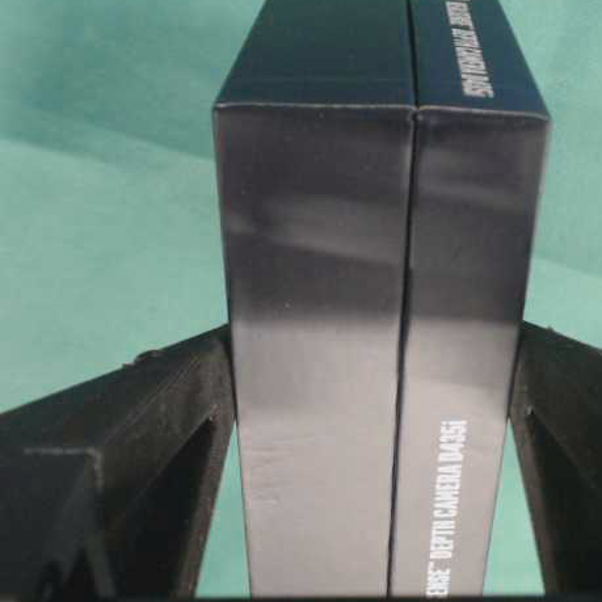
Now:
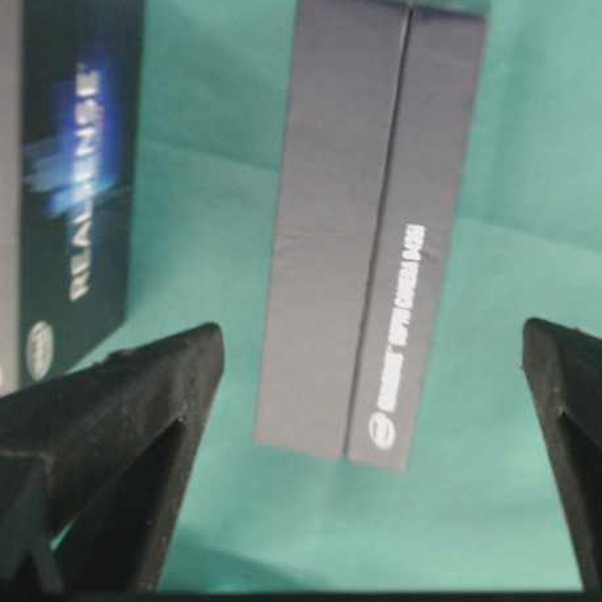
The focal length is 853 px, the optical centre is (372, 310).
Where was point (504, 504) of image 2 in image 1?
[511, 557]
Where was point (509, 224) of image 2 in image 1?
[536, 254]
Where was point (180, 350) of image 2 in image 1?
on the gripper
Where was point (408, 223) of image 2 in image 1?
hidden
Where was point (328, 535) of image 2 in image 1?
hidden
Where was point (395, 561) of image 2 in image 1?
out of view
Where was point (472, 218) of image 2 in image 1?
hidden
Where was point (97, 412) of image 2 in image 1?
on the gripper
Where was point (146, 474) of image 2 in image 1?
on the gripper
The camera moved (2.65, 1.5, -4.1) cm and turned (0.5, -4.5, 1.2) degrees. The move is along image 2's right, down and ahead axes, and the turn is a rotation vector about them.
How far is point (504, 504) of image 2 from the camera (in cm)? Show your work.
Match in image 1: (511, 557)
Lens distortion: small
With the camera's turn undone = (511, 557) rotated by (-0.5, 4.5, -1.2) degrees = (587, 565)
Parallax in x = 587 - 504 = 83 px
Pixels from centre = 587 - 372 = 215 px
Depth = (focal length * move right - pixels from centre * move ahead) / parallax = (853 * 2.65 - 215 * (-4.1)) / 83 = (2260.45 - (-881.5)) / 83 = 3141.95 / 83 = 37.9 cm
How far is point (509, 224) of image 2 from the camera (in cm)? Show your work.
Match in image 1: (536, 254)
Lens distortion: small
With the camera's turn undone = (536, 254) rotated by (-0.5, 4.5, -1.2) degrees = (605, 256)
Parallax in x = 605 - 509 = 96 px
Pixels from centre = 605 - 372 = 233 px
Depth = (focal length * move right - pixels from centre * move ahead) / parallax = (853 * 2.65 - 233 * (-4.1)) / 96 = (2260.45 - (-955.3)) / 96 = 3215.75 / 96 = 33.5 cm
